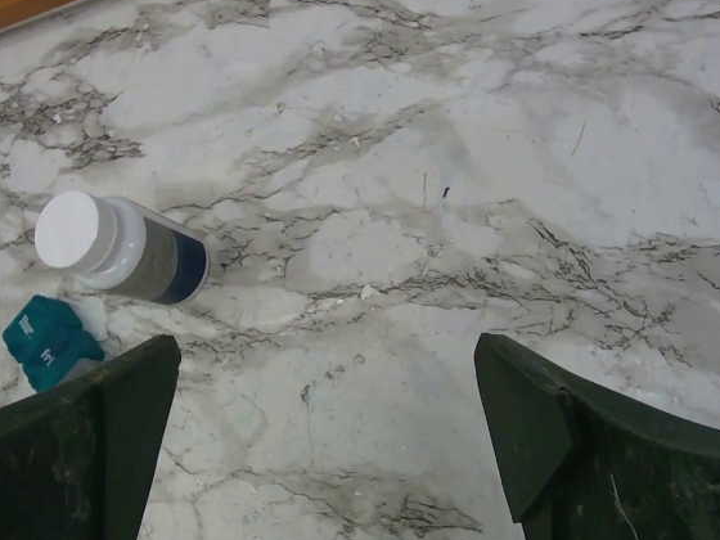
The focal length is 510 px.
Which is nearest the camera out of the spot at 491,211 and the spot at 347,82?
In this photo, of the spot at 491,211 and the spot at 347,82, the one closer to the camera is the spot at 491,211.
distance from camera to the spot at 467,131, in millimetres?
The distance between the lens and the spot at 467,131 is 283 mm.
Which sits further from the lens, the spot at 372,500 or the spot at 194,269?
In this photo, of the spot at 194,269 and the spot at 372,500, the more distant one is the spot at 194,269.
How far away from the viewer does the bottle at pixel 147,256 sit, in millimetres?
The range from the camera to the bottle at pixel 147,256 is 256 mm.
